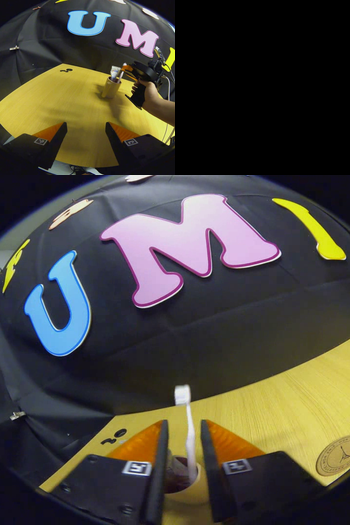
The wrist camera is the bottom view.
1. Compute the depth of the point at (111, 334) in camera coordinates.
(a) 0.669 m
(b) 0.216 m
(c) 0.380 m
(c) 0.380 m
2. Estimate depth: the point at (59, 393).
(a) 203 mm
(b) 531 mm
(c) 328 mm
(b) 531 mm
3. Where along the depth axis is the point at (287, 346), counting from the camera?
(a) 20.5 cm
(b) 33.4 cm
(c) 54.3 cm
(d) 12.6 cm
(b) 33.4 cm
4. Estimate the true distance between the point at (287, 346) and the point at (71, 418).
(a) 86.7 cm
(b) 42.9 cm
(a) 86.7 cm
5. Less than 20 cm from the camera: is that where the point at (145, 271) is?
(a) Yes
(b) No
(b) No
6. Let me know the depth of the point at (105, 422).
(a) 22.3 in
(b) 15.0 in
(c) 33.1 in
(a) 22.3 in
